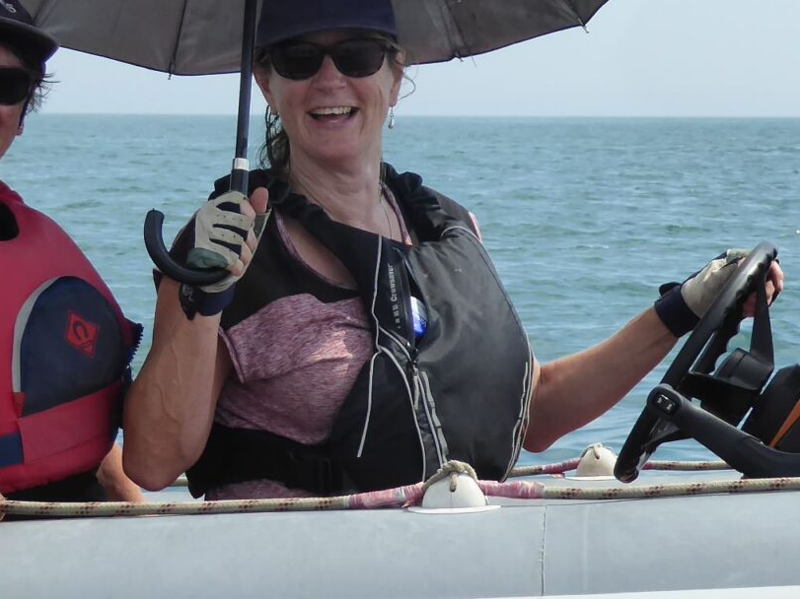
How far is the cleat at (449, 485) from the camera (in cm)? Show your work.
Edges: (420, 499), (487, 499)
True size ≈ 6.6 cm
Size in pixels = 487 - 420 = 67 px
Focal length ≈ 4370 px
Depth = focal length · true size / size in pixels = 4370 · 6.6 / 67 = 430.5 cm
